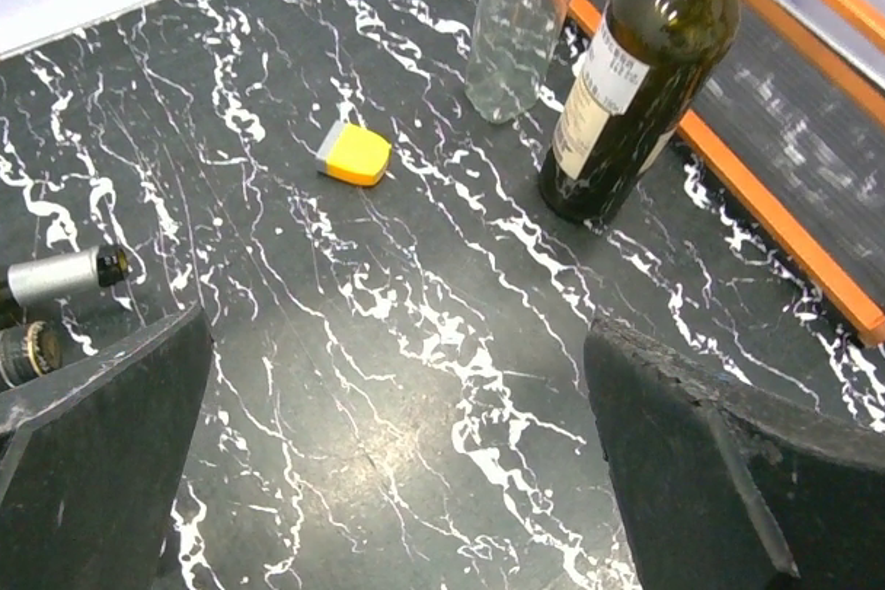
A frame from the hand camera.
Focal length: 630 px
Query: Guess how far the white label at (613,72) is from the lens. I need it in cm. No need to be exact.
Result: Approximately 38 centimeters
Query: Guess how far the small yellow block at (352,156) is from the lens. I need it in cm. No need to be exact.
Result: Approximately 51 centimeters
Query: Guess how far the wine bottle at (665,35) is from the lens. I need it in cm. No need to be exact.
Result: Approximately 35 centimeters
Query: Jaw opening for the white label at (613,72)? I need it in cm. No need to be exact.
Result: Approximately 4 centimeters
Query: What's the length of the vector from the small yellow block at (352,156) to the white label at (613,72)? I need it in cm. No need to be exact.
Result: Approximately 21 centimeters
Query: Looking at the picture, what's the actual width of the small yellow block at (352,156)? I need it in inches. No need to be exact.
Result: Approximately 2 inches
